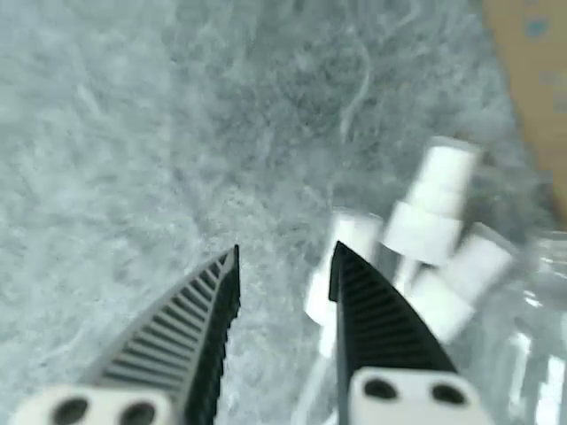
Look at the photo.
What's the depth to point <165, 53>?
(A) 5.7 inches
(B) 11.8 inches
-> (A)
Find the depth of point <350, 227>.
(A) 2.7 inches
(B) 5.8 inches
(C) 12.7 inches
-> (B)
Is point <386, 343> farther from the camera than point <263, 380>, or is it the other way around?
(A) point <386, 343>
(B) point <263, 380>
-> (B)
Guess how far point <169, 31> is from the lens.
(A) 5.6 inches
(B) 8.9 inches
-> (A)
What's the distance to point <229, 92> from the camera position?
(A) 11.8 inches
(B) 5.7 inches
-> (B)
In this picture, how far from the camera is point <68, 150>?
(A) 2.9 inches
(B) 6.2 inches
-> (B)
